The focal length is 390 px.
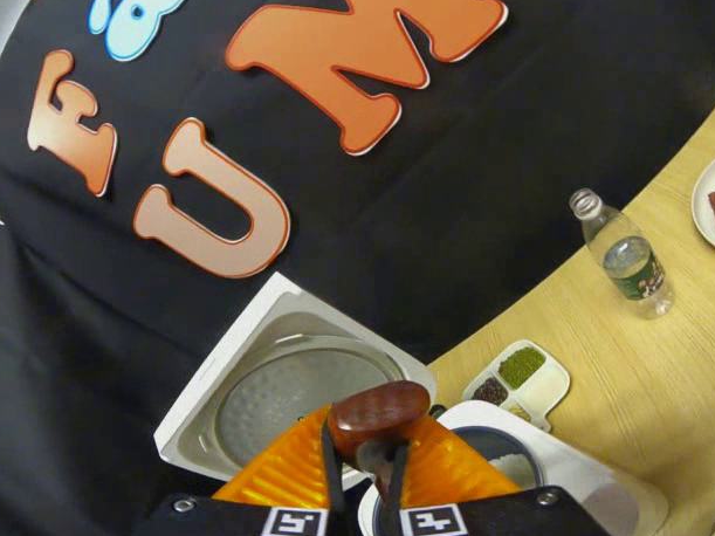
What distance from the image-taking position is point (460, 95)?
505 mm

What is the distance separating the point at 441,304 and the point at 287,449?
67.1 centimetres

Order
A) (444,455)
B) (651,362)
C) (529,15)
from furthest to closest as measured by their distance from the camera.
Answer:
1. (529,15)
2. (651,362)
3. (444,455)

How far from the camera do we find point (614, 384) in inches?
14.54

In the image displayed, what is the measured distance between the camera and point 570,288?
546mm

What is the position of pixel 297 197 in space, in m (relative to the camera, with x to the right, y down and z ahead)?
(-0.103, -0.137, 0.634)

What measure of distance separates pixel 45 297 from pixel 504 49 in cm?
111.7

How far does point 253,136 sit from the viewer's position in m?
0.57

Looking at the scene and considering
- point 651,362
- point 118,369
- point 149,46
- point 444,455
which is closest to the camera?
point 444,455

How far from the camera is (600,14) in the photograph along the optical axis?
1.234ft

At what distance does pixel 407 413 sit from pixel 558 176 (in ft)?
1.99

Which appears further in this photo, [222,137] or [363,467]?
[222,137]

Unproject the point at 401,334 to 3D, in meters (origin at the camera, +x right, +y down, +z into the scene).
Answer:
(0.097, 0.166, 0.816)

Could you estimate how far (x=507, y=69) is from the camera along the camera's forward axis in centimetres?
47.0

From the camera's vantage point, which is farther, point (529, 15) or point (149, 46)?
point (149, 46)

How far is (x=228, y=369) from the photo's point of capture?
10.86 inches

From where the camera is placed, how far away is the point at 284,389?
307 millimetres

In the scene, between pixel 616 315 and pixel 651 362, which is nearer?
pixel 651 362

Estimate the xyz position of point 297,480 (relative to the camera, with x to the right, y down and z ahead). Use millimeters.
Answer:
(-17, 71, 93)

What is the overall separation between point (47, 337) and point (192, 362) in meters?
0.37

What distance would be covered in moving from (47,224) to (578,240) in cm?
122.7

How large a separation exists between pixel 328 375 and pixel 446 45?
525 mm

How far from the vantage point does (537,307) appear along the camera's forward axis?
0.59 metres
